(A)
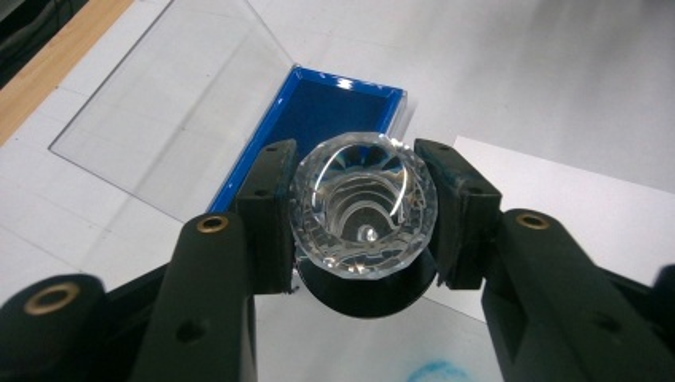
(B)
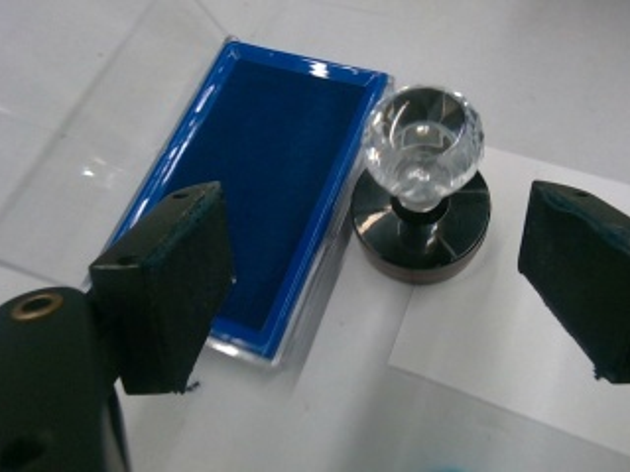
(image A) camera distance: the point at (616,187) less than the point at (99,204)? Yes.
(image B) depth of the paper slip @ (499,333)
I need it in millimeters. 157 millimetres.
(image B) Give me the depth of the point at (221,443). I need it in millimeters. 162 millimetres.
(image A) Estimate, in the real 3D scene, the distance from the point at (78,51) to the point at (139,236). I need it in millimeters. 256 millimetres.
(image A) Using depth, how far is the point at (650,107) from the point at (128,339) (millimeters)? 284 millimetres.
